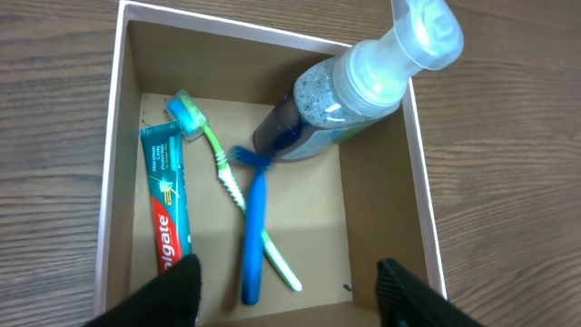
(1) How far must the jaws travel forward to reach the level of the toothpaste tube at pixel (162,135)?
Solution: Around 14.0 cm forward.
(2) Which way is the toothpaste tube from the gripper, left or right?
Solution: Left, as far as I can tell.
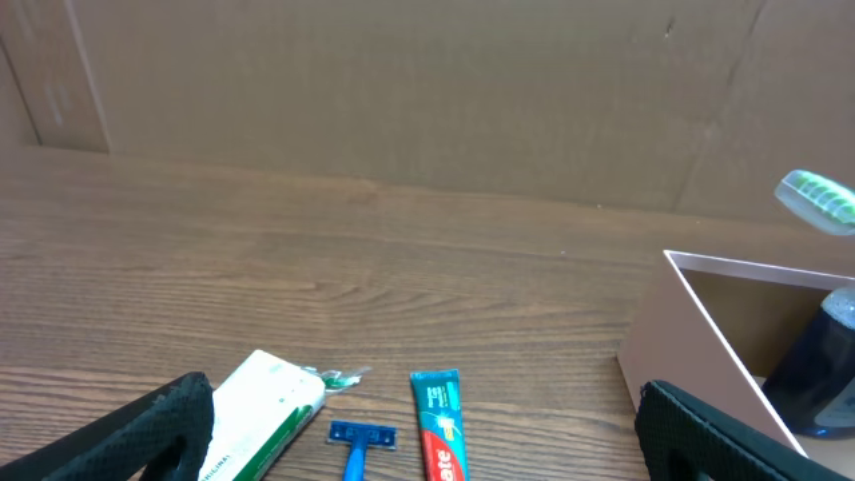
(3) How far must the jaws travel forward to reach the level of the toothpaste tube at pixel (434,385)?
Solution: Around 15.5 cm forward.
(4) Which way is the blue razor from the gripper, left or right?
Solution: Left, as far as I can tell.
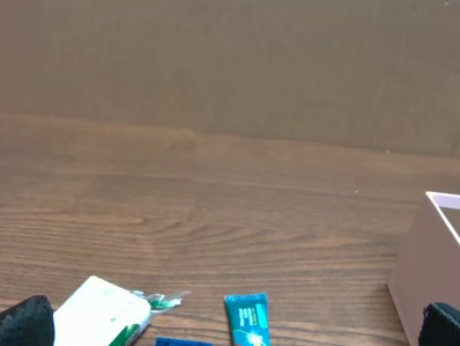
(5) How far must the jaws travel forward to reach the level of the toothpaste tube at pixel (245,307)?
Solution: Around 15.4 cm forward.
